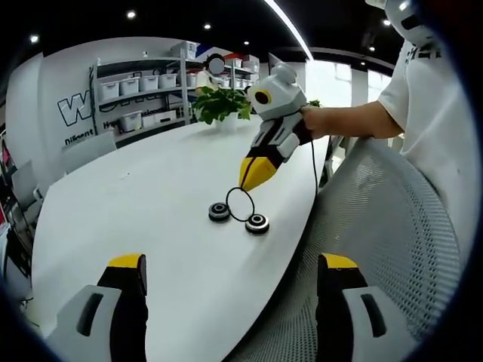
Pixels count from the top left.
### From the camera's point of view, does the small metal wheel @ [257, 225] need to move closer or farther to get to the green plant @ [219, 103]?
Farther.

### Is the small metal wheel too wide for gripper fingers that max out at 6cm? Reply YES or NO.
NO.

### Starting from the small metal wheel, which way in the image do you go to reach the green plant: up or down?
Up.

